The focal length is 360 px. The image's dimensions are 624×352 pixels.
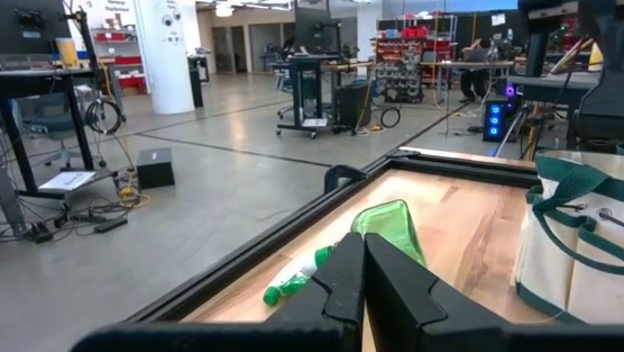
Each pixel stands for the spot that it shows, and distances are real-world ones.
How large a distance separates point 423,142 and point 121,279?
10.871 feet

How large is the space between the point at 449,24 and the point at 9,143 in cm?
558.2

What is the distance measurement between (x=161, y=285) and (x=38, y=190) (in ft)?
5.511

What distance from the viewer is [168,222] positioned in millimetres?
2585

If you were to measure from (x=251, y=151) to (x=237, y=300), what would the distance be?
12.448 ft

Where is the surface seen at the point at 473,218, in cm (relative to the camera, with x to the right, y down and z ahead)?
(24.5, 6.5, 53.6)

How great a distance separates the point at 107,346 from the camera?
0.036m

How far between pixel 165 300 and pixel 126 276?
6.206 ft

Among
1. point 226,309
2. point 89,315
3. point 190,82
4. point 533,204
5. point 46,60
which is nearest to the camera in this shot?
point 533,204

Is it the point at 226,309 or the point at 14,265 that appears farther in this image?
the point at 14,265

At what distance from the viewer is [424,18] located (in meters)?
5.538

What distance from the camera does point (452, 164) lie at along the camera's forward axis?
0.726 metres

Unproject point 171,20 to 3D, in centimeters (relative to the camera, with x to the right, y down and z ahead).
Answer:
(-217.5, -240.1, 577.6)

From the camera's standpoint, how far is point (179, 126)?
5.398 metres

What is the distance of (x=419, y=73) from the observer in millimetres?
5707

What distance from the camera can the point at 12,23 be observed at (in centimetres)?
246.4

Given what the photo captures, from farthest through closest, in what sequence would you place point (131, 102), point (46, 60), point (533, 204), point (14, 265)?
point (131, 102), point (46, 60), point (14, 265), point (533, 204)

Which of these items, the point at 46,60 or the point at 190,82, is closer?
the point at 46,60

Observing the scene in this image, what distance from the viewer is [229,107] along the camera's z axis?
20.773 feet

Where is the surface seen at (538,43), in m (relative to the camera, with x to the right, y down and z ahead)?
(0.676, -0.396, 1.051)

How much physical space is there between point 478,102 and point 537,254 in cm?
603.9

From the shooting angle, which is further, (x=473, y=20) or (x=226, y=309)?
(x=473, y=20)

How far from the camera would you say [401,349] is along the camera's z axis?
0.068m
